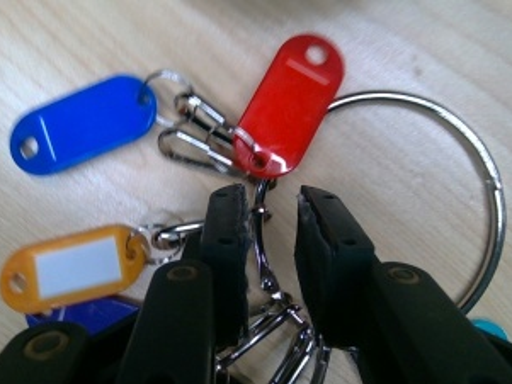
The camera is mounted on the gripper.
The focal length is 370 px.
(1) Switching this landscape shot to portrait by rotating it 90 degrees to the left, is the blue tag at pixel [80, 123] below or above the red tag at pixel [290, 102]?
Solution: below
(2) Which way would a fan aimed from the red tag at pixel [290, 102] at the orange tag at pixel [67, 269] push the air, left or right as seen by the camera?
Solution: left
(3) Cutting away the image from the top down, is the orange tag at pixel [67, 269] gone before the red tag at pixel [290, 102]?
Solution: no
